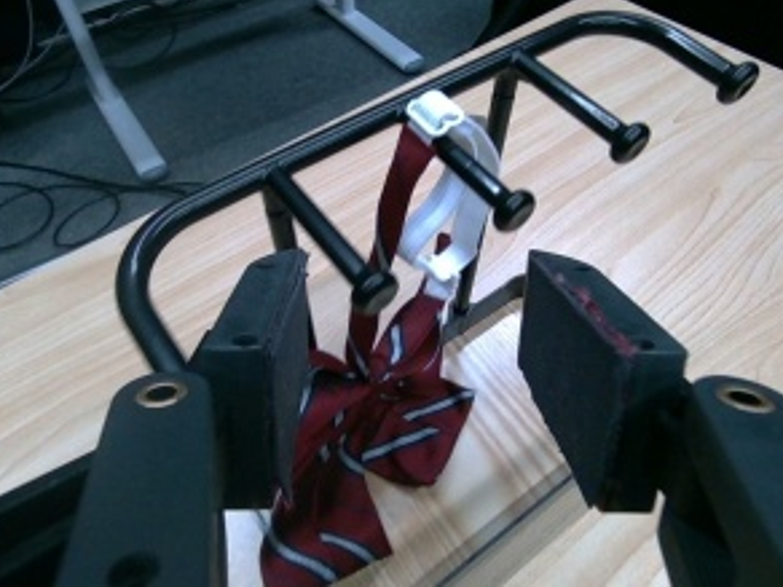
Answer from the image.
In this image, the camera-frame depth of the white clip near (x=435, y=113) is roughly 157 millimetres.
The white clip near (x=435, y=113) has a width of 13 millimetres.
